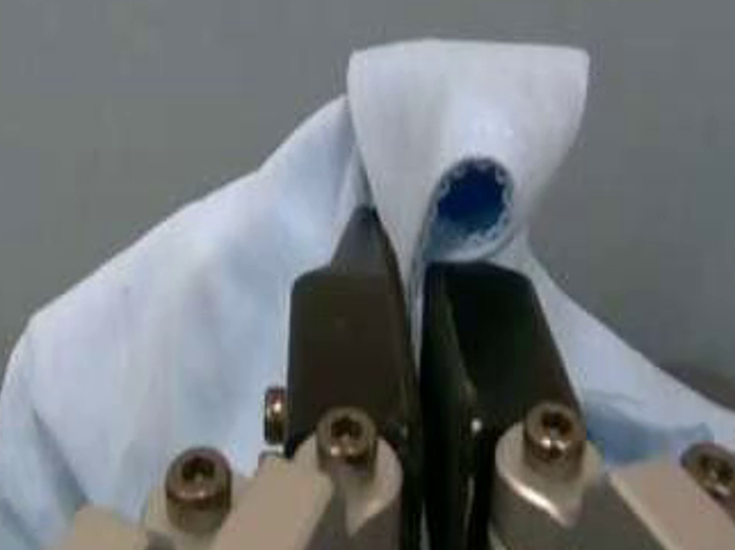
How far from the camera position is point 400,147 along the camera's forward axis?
0.419ft

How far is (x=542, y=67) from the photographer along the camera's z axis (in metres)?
0.128

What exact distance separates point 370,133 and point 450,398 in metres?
0.046

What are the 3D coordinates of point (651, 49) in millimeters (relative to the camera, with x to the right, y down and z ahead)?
(228, -137, 605)

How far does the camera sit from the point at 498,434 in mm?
95

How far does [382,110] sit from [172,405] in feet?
0.201

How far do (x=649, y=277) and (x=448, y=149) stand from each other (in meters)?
0.641

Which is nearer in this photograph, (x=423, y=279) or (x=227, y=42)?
(x=423, y=279)

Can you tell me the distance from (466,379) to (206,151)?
456mm

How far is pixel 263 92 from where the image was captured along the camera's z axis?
1.725ft

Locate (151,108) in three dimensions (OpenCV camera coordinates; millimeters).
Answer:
(-150, -87, 507)

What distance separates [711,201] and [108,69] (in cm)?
53.0

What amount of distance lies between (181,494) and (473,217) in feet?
0.210

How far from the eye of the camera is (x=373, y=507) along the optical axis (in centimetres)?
8.7

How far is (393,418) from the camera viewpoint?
0.095 meters

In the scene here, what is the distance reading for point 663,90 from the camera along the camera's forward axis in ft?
2.046

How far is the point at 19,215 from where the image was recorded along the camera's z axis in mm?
509

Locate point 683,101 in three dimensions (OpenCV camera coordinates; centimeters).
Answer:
(26.6, -11.0, 63.6)

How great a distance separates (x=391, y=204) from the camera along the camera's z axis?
0.127 m
